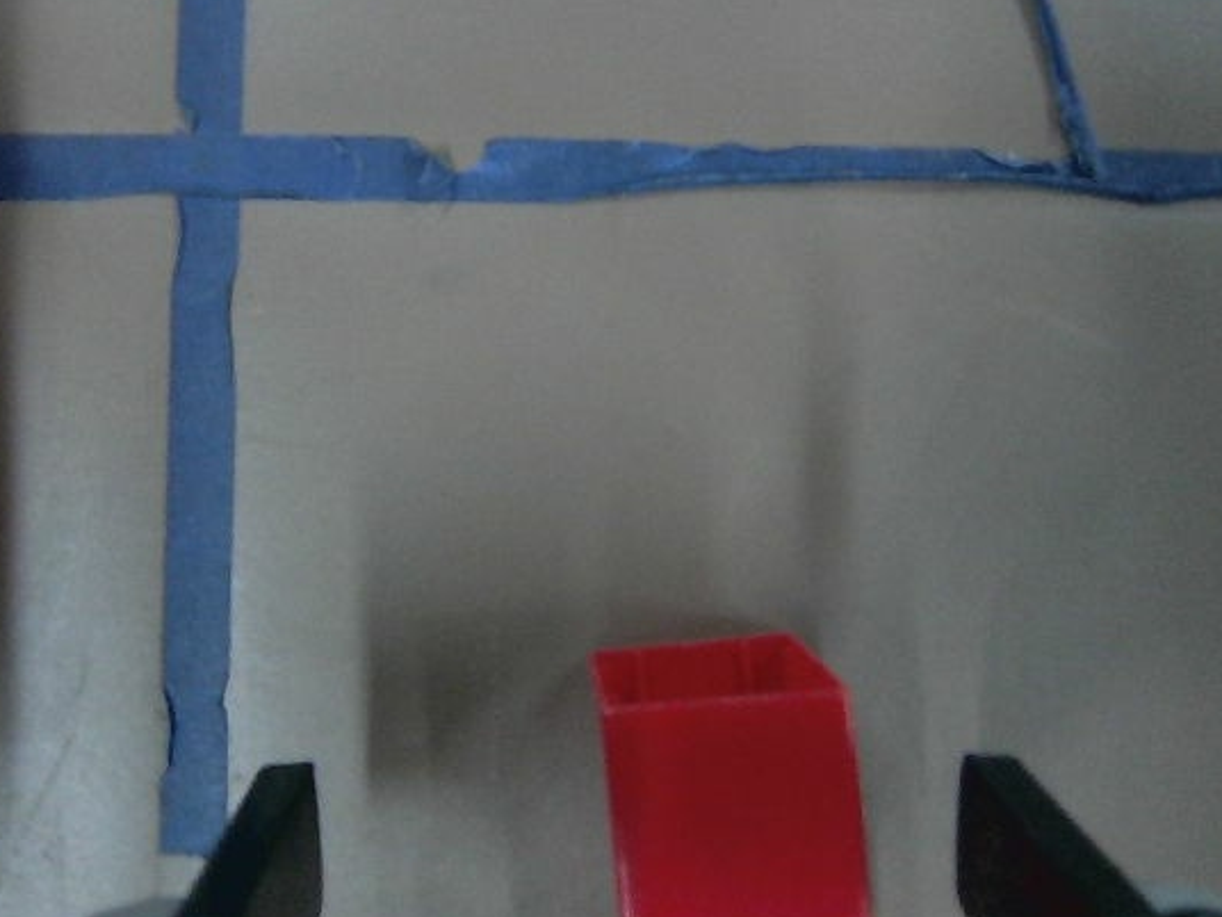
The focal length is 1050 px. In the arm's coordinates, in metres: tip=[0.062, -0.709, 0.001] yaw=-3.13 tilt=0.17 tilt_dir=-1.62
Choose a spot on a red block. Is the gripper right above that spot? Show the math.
Red block: at (728, 742)
Where the gripper would land: (634, 790)
Error right in the picture ~ 0.009 m
Error up in the picture ~ 0.015 m
Picture right, in the arm's axes = (cos(yaw), sin(yaw)) = (cos(-3.13), sin(-3.13)) = (-1.000, -0.012)
Picture up, in the arm's axes = (-sin(yaw), cos(yaw)) = (0.012, -1.000)
Move = error right * picture right + error up * picture up = 0.009 * (-1.000, -0.012) + 0.015 * (0.012, -1.000) = (-0.009, -0.015) m
New position = tip + move = (0.062, -0.709) + (-0.009, -0.015) = (0.053, -0.724) m
Length of the move = sqrt((-0.009)**2 + (-0.015)**2) = 0.017 m
Lined up (within 0.02 m)? 0.017 < 0.02, so yes
